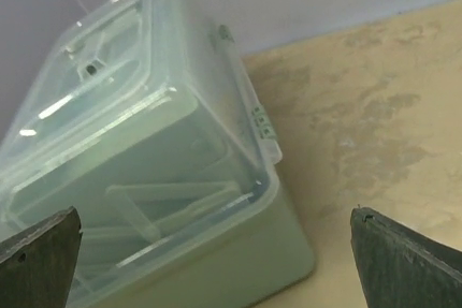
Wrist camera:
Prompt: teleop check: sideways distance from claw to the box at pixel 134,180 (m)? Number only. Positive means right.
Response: -0.057

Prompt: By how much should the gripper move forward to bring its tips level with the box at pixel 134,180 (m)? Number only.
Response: 0.114

